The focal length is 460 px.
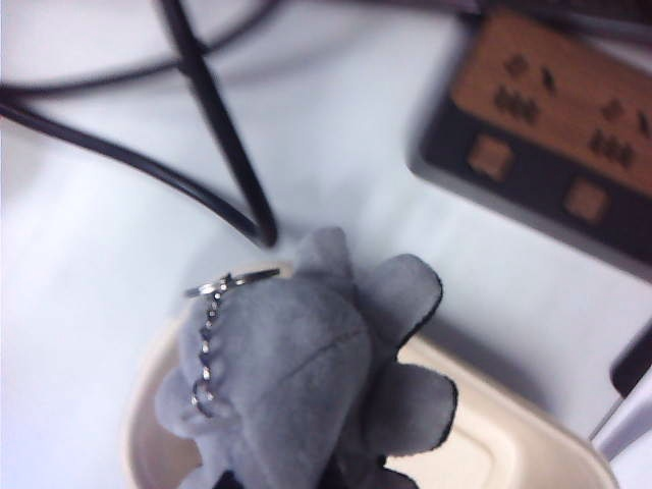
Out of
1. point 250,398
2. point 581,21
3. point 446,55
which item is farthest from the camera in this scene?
point 446,55

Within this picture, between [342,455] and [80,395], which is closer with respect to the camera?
[342,455]

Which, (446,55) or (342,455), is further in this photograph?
(446,55)

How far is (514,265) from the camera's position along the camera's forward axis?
21.8 centimetres

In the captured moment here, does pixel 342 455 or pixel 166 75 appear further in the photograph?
pixel 166 75

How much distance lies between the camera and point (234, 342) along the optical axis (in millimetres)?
90

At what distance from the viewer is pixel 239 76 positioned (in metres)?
0.218

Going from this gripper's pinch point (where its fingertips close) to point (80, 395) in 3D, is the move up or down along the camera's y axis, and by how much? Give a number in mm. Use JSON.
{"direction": "down", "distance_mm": 36}

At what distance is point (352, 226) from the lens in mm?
219

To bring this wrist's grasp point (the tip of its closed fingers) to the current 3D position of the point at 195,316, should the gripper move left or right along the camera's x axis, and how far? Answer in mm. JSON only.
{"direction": "left", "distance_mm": 20}

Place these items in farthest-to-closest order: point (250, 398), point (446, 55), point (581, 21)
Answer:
point (446, 55)
point (581, 21)
point (250, 398)

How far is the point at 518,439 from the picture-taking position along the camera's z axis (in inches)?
8.65

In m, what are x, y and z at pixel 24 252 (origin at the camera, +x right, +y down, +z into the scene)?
(-0.146, 0.004, 0.221)

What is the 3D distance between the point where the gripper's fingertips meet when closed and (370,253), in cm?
13.0

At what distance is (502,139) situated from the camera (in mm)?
188

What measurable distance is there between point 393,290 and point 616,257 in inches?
5.02

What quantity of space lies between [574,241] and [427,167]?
0.072 meters

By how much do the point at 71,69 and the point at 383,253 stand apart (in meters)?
0.171

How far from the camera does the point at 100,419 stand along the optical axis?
22.3 cm

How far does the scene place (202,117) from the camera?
0.719ft

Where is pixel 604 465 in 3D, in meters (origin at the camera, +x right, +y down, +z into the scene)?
(0.106, 0.086, 0.180)

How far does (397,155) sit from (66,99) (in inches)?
6.23

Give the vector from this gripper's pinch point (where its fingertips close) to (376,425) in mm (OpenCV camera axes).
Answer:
(19, 4, 8)

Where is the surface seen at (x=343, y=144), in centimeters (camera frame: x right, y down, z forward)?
(0.6, -4.7, 21.8)

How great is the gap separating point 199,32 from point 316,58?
0.056 metres

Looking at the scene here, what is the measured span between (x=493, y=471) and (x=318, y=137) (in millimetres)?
179

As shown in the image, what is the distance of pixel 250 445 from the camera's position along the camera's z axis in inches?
3.18
